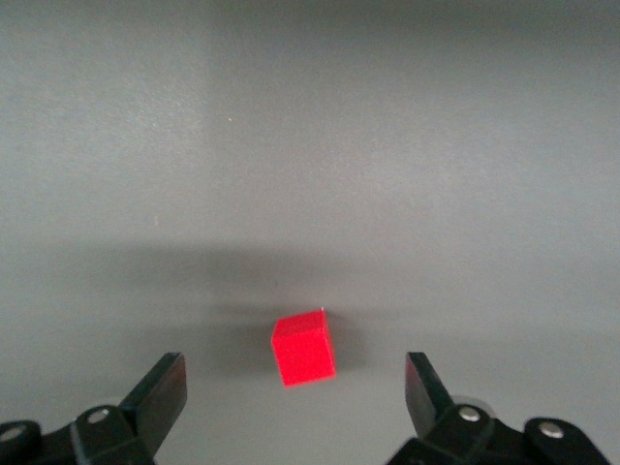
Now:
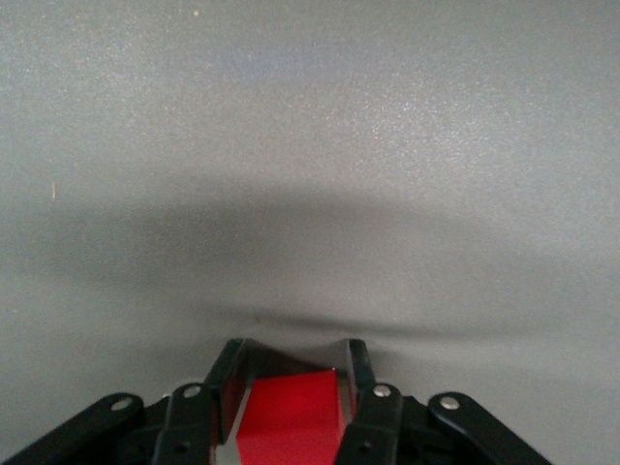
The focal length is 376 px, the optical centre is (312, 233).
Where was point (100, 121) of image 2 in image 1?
[180, 180]
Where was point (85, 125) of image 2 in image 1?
[172, 183]
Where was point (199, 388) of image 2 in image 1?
on the gripper
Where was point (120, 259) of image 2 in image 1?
[195, 256]
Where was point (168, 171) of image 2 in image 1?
[219, 204]
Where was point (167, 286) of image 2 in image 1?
[223, 269]
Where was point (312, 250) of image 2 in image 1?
[303, 241]
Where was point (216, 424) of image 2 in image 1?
on the gripper
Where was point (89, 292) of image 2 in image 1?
[179, 276]
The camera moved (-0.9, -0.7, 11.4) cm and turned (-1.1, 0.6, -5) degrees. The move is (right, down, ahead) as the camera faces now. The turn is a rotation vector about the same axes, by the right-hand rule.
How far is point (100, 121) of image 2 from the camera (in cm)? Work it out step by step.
In image 1: (180, 180)
Lens distortion: small
Without the rotation = (180, 180) rotated by (1.1, -0.6, 5) degrees = (181, 161)
Disparity in x = 181 - 100 = 81 px
Pixels from centre = 181 - 312 = -131 px
Depth = (focal length × move right - pixels from centre × move ahead) / disparity = (376 × (-0.9) - (-131) × 11.4) / 81 = (-338.4 - (-1493.4)) / 81 = 1155 / 81 = 14.3 cm
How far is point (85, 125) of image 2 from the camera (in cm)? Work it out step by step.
In image 1: (172, 183)
Lens distortion: small
Without the rotation = (172, 183) rotated by (1.1, -0.6, 5) degrees = (172, 163)
Disparity in x = 172 - 85 = 87 px
Pixels from centre = 172 - 312 = -140 px
Depth = (focal length × move right - pixels from centre × move ahead) / disparity = (376 × (-0.9) - (-140) × 11.4) / 87 = (-338.4 - (-1596)) / 87 = 1257.6 / 87 = 14.5 cm
